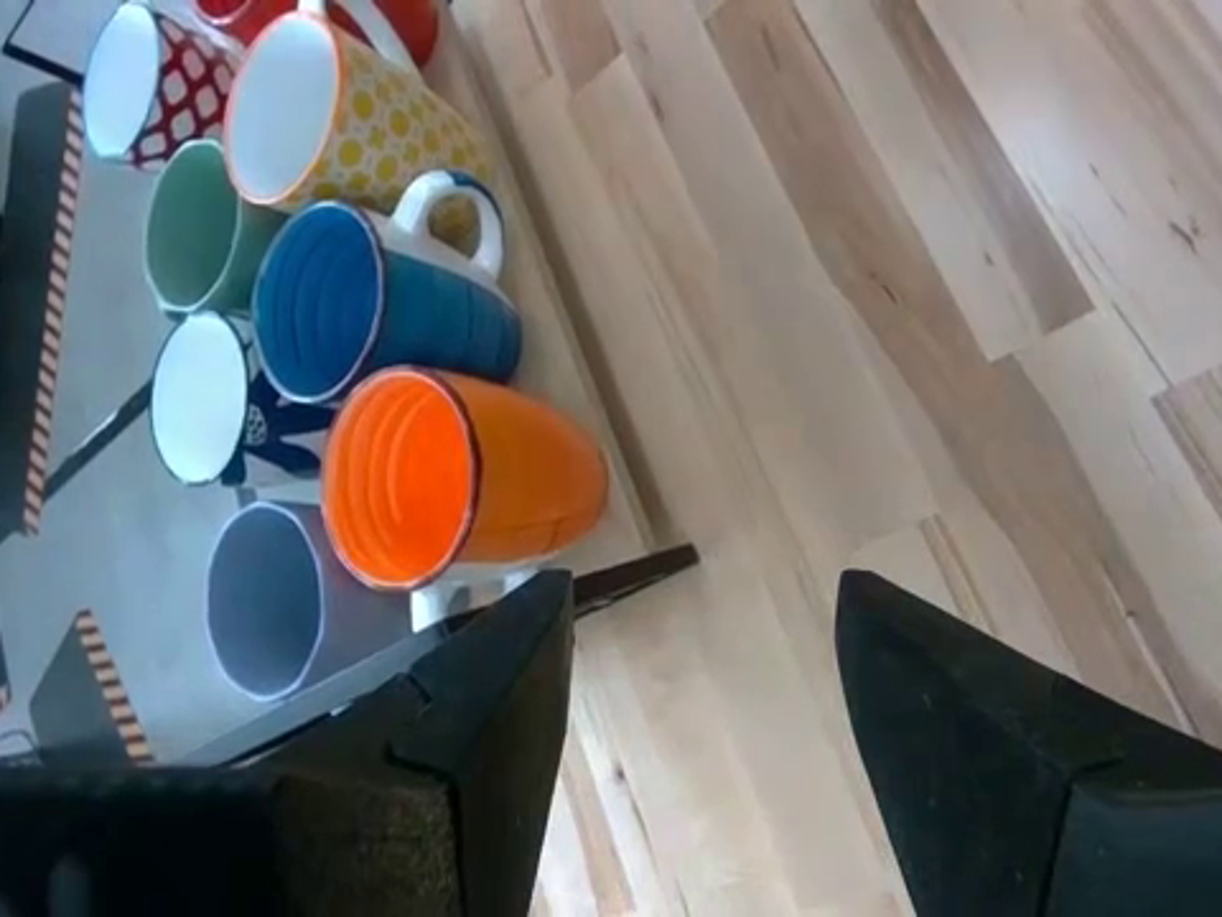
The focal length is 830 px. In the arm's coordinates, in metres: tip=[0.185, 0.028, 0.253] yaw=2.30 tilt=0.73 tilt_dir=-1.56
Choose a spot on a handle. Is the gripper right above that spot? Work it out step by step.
Handle: at (441, 182)
Spot straight below the gripper: (1044, 570)
Gap right in the image ~ -0.203 m
Gap up in the image ~ 0.164 m
Image right, in the arm's axes = (cos(yaw), sin(yaw)) = (cos(2.30), sin(2.30)) = (-0.666, 0.746)
Image up, in the arm's axes = (-sin(yaw), cos(yaw)) = (-0.746, -0.666)
Move = gap right * image right + gap up * image up = -0.203 * (-0.666, 0.746) + 0.164 * (-0.746, -0.666) = (0.013, -0.261) m
Target = tip + move = (0.185, 0.028) + (0.013, -0.261) = (0.198, -0.233) m
Distance to move = sqrt(0.013**2 + (-0.261)**2) = 0.261 m
Lined up (within 0.02 m)? 0.261 >= 0.02, so no
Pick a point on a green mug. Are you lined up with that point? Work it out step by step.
Green mug: at (210, 230)
Spot straight below the gripper: (1044, 570)
Gap right in the image ~ -0.362 m
Gap up in the image ~ 0.176 m
Image right, in the arm's axes = (cos(yaw), sin(yaw)) = (cos(2.30), sin(2.30)) = (-0.666, 0.746)
Image up, in the arm's axes = (-sin(yaw), cos(yaw)) = (-0.746, -0.666)
Move = gap right * image right + gap up * image up = -0.362 * (-0.666, 0.746) + 0.176 * (-0.746, -0.666) = (0.110, -0.387) m
Target = tip + move = (0.185, 0.028) + (0.110, -0.387) = (0.295, -0.359) m
Distance to move = sqrt(0.110**2 + (-0.387)**2) = 0.402 m
Lined up (within 0.02 m)? 0.402 >= 0.02, so no
